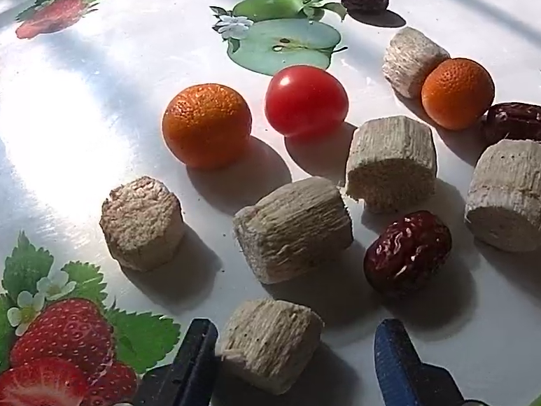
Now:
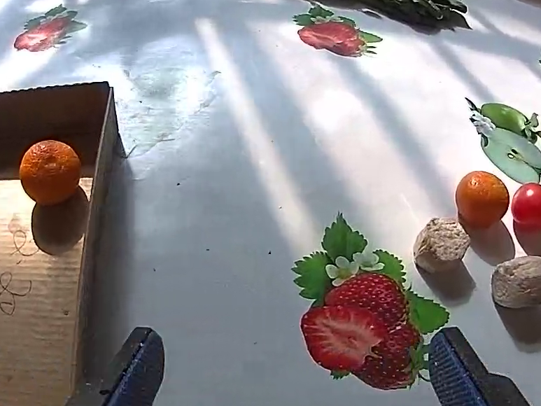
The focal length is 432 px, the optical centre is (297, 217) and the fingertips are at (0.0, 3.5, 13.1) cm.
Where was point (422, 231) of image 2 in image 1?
[101, 216]
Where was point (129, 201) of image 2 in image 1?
out of view
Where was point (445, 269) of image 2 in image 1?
[157, 259]
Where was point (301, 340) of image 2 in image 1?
out of view
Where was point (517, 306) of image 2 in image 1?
[283, 277]
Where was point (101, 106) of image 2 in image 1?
out of view
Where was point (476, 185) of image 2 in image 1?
[180, 110]
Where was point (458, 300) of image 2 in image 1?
[193, 299]
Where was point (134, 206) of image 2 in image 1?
out of view
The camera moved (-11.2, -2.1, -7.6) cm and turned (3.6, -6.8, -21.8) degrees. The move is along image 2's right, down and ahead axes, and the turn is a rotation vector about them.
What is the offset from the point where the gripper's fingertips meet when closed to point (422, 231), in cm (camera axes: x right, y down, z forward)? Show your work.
Same point in image 1: (101, 216)
Lens distortion: large, but it mostly cancels out here
With the camera's turn undone = (101, 216) rotated by (-3.6, 6.8, 21.8) degrees = (168, 182)
Parallax in x = 168 - 422 = -254 px
Pixels from centre = 168 - 297 = -129 px
Depth = (focal length * move right - pixels from centre * move ahead) / parallax = (432 * (-11.2) - (-129) * (-7.6)) / (-254) = (-4838.4 - 980.4) / (-254) = -5818.8 / (-254) = 22.9 cm
Right of the camera ≈ 6.9 cm
Down from the camera ≈ 0.8 cm
Offset = (right, down, depth) - fingertips = (6.9, 0.8, 22.9) - (0.0, 3.5, 13.1) = (6.9, -2.7, 9.8) cm
Is that point where the fingertips would close? no
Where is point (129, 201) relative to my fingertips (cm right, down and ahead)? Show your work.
Same point in image 1: out of view, so can't triangulate
Depth by eye ≈ 22.6 cm
Right of the camera ≈ -9.3 cm
Down from the camera ≈ -0.9 cm
Offset = (right, down, depth) - fingertips = (-9.3, -0.9, 22.6) - (0.0, 3.5, 13.1) = (-9.3, -4.4, 9.5) cm
Is that point where the fingertips would close? no
